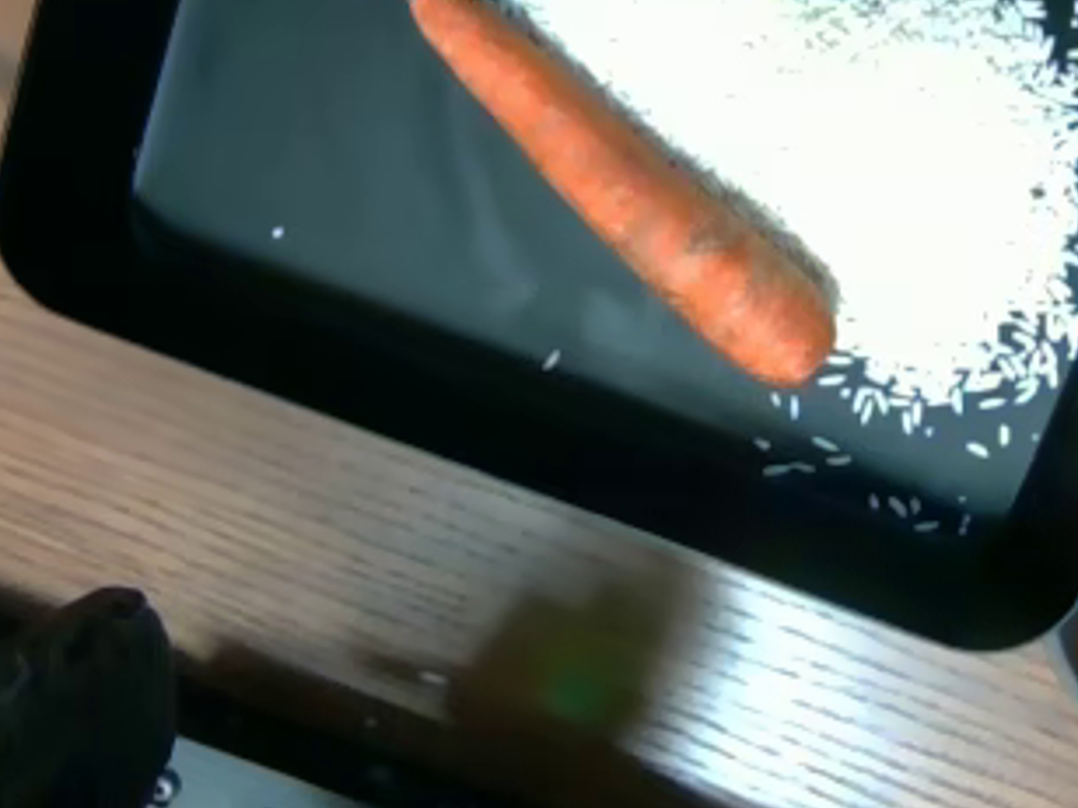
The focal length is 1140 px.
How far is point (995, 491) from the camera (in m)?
0.293
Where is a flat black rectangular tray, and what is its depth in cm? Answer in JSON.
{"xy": [96, 103], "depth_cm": 28.4}
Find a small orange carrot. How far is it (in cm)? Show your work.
Position in the image: (617, 239)
Edges: (577, 213), (649, 141)
Span in pixels = sqrt((649 - 577)^2 + (213 - 141)^2) = 102 px
Physical span ≈ 2.5 cm
Distance = focal length * physical span / span in pixels = 1140 * 2.5 / 102 = 27.9 cm
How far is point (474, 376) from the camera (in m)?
0.302
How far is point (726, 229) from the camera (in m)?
0.271
